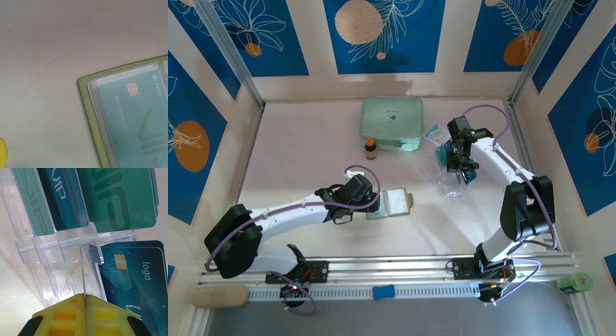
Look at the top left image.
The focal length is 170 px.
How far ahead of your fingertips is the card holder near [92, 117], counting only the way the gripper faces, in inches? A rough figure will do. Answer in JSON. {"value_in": 2}
